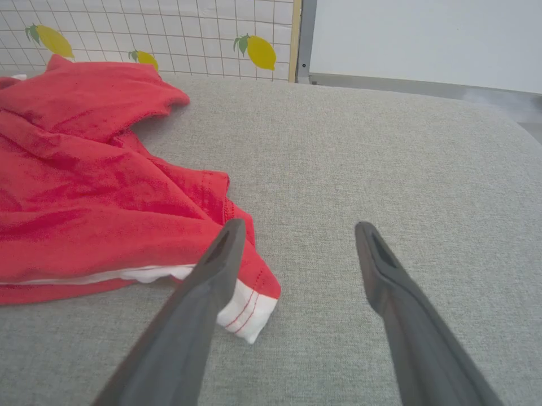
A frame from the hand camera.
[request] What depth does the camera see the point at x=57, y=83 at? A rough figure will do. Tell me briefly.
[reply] Around 22 centimeters.
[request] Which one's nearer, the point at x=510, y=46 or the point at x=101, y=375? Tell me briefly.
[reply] The point at x=101, y=375, I think.
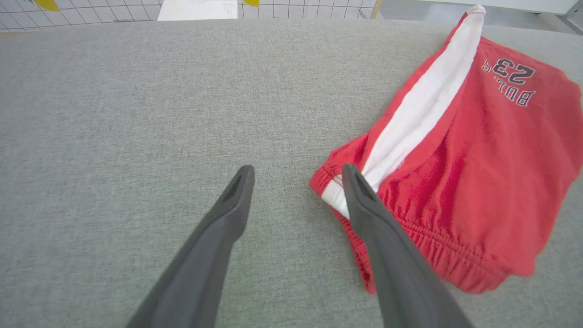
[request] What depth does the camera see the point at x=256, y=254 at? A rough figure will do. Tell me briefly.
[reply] Around 13 centimeters.
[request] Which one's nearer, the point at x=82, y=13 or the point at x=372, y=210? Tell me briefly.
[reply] The point at x=372, y=210, I think.
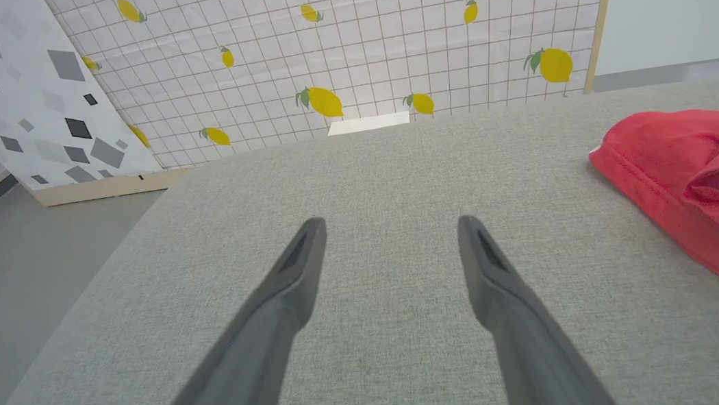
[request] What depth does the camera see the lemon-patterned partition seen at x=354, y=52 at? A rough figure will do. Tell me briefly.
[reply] Around 82 centimeters.
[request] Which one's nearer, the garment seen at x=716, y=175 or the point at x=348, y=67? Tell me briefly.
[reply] The garment seen at x=716, y=175, I think.
